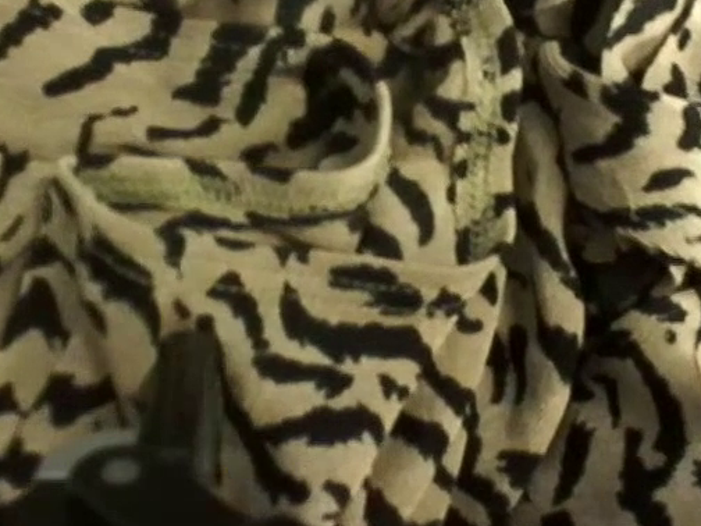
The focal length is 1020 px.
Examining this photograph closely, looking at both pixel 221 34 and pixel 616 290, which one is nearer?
pixel 221 34

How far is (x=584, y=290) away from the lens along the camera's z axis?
0.186m

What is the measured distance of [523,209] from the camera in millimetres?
180

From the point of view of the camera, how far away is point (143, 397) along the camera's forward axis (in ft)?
0.471

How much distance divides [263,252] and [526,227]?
0.167 ft

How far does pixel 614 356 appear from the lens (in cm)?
18.0

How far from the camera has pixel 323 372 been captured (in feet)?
0.506

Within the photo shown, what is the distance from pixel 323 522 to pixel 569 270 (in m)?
0.062

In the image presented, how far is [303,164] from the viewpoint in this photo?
0.541 feet

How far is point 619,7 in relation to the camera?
172 mm

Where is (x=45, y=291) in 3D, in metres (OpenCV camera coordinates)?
(-0.044, 0.004, 0.146)

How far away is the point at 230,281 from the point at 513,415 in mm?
58

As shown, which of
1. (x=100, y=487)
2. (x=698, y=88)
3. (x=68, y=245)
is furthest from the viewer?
(x=698, y=88)

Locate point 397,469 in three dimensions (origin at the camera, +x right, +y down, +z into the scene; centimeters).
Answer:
(0.7, 3.3, 16.6)

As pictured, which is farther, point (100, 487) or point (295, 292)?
point (295, 292)

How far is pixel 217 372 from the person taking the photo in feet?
0.482

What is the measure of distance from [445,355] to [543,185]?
0.035m

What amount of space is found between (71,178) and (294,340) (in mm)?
41

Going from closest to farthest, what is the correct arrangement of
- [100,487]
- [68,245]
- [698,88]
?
[100,487] < [68,245] < [698,88]

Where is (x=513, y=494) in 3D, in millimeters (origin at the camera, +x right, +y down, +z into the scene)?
(28, 39, 177)

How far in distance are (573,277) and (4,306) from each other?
0.312 ft

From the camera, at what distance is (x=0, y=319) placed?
0.491 ft
